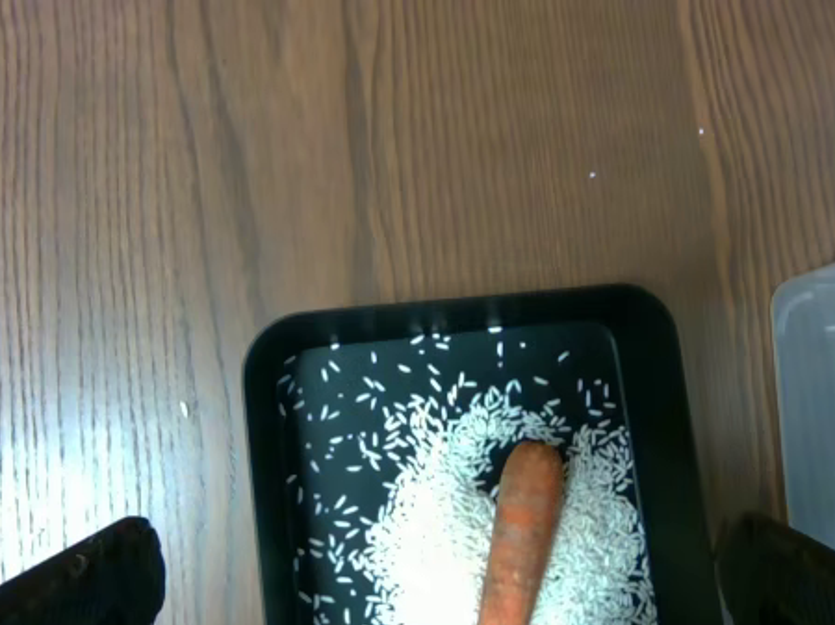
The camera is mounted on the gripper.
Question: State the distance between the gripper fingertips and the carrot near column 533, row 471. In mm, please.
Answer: Roughly 176 millimeters

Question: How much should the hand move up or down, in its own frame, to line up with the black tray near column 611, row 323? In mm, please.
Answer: 54 millimeters down

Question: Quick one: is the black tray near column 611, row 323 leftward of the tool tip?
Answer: No

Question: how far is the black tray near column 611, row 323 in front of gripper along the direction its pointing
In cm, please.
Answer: Roughly 20.0 centimeters

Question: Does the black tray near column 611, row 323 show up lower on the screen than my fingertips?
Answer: No

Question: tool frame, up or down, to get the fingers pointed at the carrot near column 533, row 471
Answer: Down

